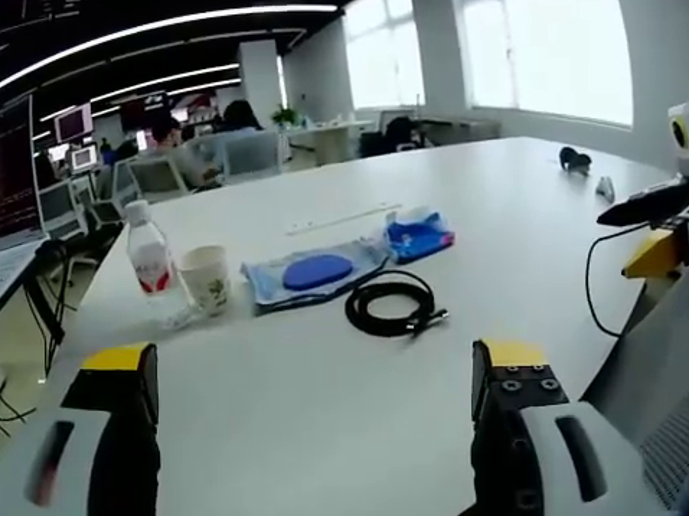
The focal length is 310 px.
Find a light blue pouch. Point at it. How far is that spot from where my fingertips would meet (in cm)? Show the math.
Where the fingertips would meet: at (299, 337), depth ≈ 12.4 cm
Light blue pouch: at (366, 255), depth ≈ 48.0 cm
Ahead = object depth - fingertip depth = 48.0 - 12.4 = 35.6 cm
Right of the fingertips ≈ 10.0 cm
Down from the fingertips ≈ 0.8 cm
Total distance = √(ahead² + right² + down²) = √(35.6² + 10.0² + 0.8²) = 37.0 cm
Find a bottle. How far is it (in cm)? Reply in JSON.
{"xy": [149, 251], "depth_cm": 34.1}
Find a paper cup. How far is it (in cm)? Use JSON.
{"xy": [203, 267], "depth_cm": 37.3}
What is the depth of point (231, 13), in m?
3.479
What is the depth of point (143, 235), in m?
0.340
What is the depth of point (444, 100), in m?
2.884
